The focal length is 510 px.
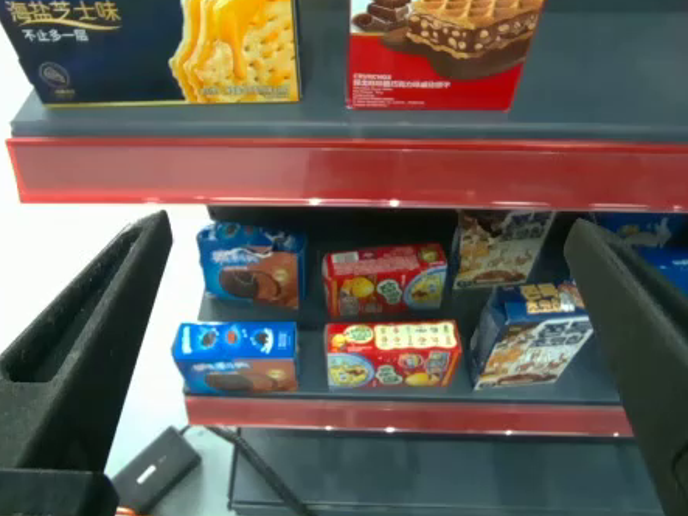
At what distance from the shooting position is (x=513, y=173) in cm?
30.2

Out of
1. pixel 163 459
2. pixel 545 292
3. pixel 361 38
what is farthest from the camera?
pixel 163 459

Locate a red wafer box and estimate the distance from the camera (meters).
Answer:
(443,39), 0.266 meters

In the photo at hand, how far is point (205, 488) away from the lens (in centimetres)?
100.1

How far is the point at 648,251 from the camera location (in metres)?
0.620

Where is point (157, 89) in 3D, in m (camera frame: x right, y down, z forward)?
(-0.107, -0.097, 0.296)

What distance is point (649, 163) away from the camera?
301 mm

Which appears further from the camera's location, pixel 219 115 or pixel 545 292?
pixel 545 292

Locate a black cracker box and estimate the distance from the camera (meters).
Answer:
(156, 39), 0.273 meters

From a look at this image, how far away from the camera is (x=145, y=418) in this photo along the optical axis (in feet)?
3.640

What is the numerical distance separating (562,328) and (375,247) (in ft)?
0.766

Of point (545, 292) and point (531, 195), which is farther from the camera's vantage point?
point (545, 292)

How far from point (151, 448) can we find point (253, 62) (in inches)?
37.67

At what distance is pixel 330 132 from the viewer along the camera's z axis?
0.294 meters

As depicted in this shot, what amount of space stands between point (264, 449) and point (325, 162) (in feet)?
2.611

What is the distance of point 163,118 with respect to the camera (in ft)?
0.970

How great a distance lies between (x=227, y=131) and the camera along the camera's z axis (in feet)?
0.965

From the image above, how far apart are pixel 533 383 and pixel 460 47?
466 millimetres

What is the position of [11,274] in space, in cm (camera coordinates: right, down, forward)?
(-85.2, 4.1, 130.0)
